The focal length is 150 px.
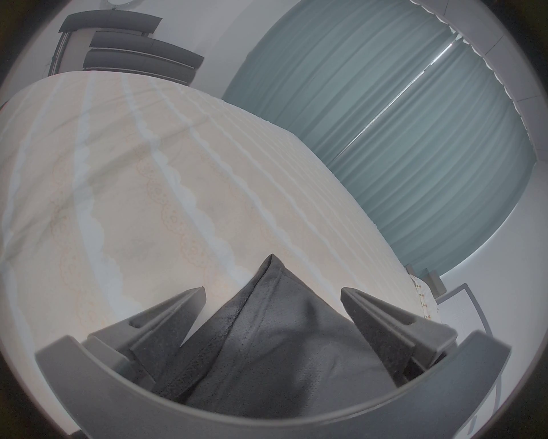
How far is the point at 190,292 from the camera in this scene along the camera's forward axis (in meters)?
0.072

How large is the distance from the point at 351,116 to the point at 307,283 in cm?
147.0

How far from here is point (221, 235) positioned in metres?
0.119

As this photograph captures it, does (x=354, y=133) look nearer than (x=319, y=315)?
No

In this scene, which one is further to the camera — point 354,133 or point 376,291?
point 354,133

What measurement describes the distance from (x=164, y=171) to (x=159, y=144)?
0.152ft

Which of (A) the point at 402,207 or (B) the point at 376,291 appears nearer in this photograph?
(B) the point at 376,291

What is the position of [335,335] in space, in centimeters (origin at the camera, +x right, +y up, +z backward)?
(5.8, -10.8, -11.0)

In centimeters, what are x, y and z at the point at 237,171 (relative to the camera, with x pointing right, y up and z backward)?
(-4.8, 6.4, -19.2)

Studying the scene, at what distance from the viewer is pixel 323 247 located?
215mm

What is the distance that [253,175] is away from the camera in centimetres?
21.2

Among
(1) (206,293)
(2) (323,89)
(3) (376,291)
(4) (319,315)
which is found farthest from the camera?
(2) (323,89)

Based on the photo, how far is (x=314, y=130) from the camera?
1236mm

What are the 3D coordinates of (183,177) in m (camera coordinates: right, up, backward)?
(-0.086, 0.040, -0.127)

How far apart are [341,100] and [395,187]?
0.910 metres

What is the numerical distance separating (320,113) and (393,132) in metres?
0.671

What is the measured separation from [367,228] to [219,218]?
2.177ft

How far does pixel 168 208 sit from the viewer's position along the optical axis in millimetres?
100

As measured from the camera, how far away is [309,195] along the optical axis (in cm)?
31.6

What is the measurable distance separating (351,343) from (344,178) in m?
1.361

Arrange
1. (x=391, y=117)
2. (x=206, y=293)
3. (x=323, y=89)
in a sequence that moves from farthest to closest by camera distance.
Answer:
(x=323, y=89)
(x=391, y=117)
(x=206, y=293)

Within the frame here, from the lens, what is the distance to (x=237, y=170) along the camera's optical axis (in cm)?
19.5

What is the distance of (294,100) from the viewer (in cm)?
121.9
